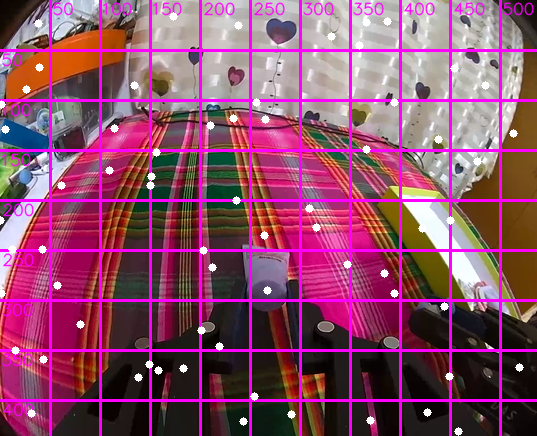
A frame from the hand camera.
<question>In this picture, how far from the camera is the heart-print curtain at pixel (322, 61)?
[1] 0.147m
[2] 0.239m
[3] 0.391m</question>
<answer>[3] 0.391m</answer>
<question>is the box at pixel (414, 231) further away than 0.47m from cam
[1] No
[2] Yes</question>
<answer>[1] No</answer>
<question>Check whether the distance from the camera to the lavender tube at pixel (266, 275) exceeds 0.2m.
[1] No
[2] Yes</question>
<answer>[1] No</answer>
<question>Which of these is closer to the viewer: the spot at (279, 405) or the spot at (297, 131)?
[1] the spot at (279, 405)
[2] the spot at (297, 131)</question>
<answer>[1] the spot at (279, 405)</answer>
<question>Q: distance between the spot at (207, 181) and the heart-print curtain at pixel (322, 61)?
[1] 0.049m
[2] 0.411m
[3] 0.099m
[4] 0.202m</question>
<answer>[2] 0.411m</answer>
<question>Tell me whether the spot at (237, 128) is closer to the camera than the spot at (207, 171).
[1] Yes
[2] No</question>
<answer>[2] No</answer>
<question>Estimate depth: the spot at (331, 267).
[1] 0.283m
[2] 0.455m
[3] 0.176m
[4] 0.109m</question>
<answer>[3] 0.176m</answer>
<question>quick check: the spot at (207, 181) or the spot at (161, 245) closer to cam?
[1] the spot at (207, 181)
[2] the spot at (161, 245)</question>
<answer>[2] the spot at (161, 245)</answer>
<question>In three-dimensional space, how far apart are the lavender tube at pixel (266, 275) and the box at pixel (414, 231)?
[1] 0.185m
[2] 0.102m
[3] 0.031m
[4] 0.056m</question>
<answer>[1] 0.185m</answer>
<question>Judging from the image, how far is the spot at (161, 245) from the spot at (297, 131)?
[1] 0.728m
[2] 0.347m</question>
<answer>[2] 0.347m</answer>
